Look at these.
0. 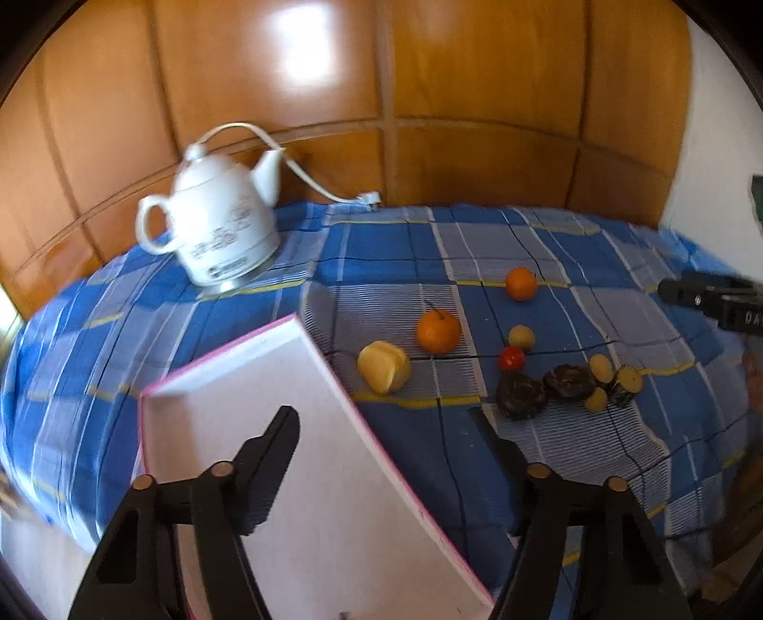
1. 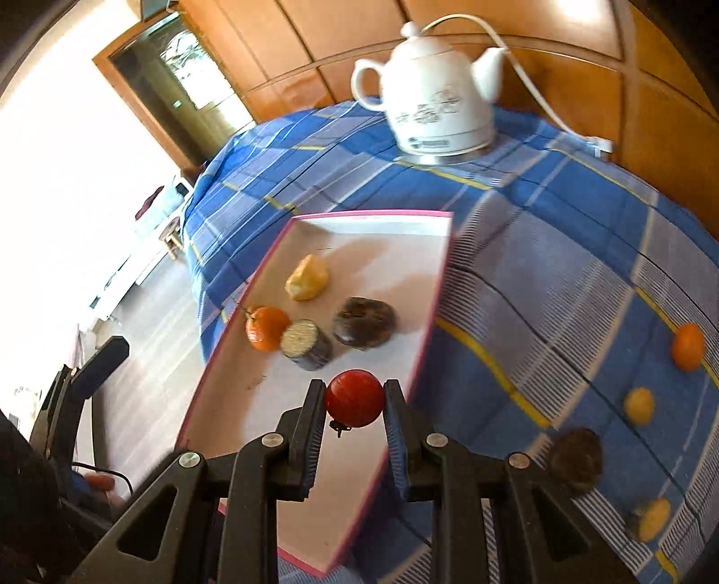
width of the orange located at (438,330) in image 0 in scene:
1.6 in
